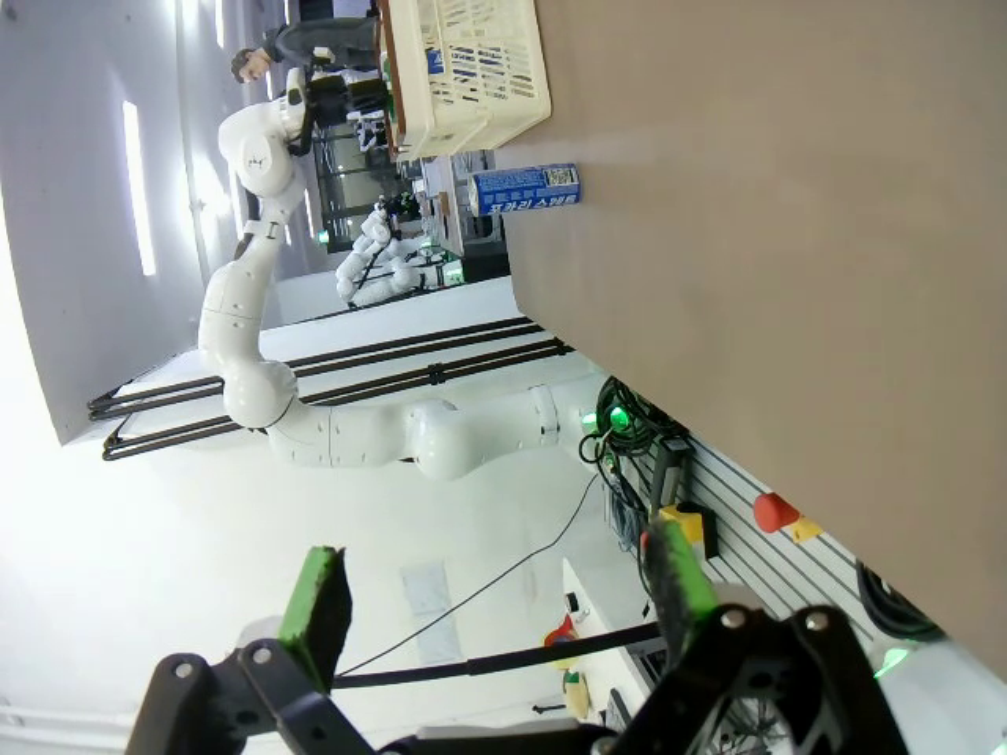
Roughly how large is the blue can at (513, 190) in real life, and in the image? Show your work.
Actual size: about 13.7 cm
Opposite edges: (469, 195), (579, 183)
Size in the image = sqrt((579 - 469)^2 + (195 - 183)^2) = 111 px
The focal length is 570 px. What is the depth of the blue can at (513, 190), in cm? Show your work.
Distance = focal length * actual size / size in the image = 570 * 13.7 / 111 = 70.4 cm
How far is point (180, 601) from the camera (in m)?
1.951
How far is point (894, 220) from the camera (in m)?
0.239
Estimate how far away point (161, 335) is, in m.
2.835
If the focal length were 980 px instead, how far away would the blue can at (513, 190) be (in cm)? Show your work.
Distance = focal length * actual size / size in the image = 980 * 13.7 / 111 = 121.0 cm
